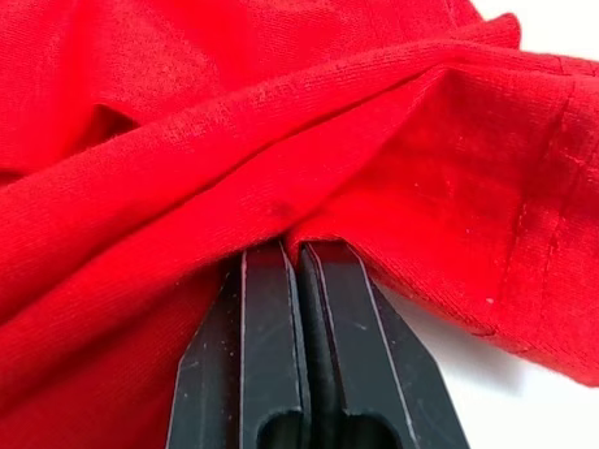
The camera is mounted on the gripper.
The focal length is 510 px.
The distance between the camera and pixel (252, 60) comes out to 9.9cm.
Of pixel (487, 48) and pixel (389, 339), the more distant from the viewpoint is pixel (487, 48).
The camera is separated from pixel (299, 188) by 8.2cm.
Measured from the camera, pixel (152, 302) is 7.3cm away.
